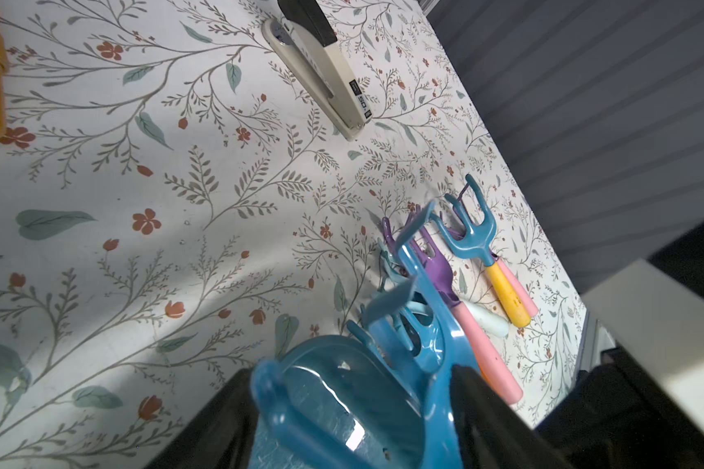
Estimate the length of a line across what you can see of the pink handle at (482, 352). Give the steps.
Real size ≈ 11.7 cm
Opposite edges: (453, 307), (515, 402)
Size in the image = √((515 − 453)² + (402 − 307)²) = 113 px
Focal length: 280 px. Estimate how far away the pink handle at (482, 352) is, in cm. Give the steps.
Distance = focal length × real size / size in the image = 280 × 11.7 / 113 = 29.0 cm
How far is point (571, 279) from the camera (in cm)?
61.2
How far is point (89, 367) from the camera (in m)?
0.153
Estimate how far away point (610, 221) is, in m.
0.533
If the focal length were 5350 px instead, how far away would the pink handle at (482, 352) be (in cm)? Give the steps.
Distance = focal length × real size / size in the image = 5350 × 11.7 / 113 = 553.9 cm
